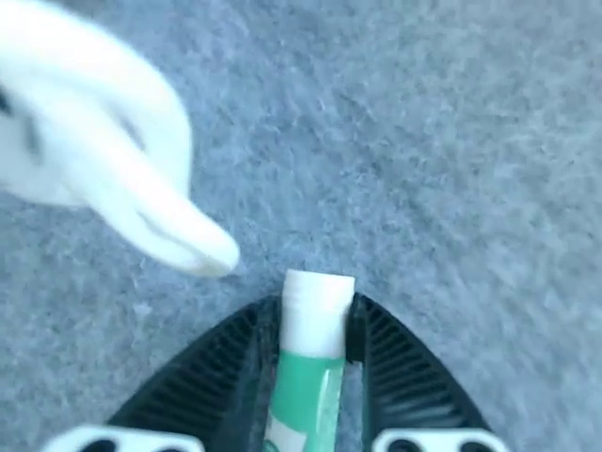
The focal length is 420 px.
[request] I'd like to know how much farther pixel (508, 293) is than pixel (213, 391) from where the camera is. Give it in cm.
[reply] 4
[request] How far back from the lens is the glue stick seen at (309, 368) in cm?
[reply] 11
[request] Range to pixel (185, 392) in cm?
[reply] 9
